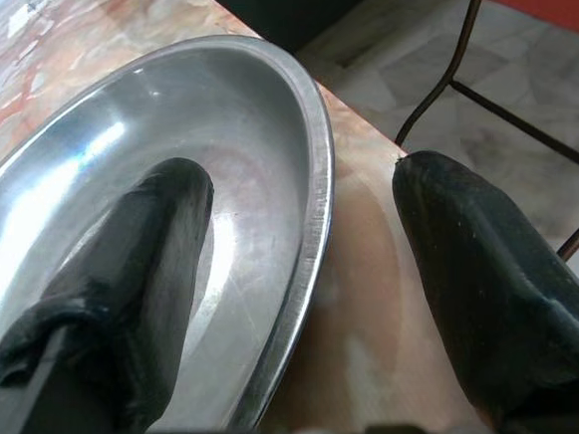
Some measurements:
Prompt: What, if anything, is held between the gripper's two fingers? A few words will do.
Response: Nothing gripped; the rim is between them.

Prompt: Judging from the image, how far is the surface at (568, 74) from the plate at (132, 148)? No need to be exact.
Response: 102 cm

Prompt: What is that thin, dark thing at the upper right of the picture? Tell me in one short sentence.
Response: It looks like a thin, dark metal frame, perhaps the legs of a chair or stool.

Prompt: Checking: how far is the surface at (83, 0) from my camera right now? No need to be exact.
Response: 46 cm

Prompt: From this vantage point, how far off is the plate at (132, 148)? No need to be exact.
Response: 19 cm

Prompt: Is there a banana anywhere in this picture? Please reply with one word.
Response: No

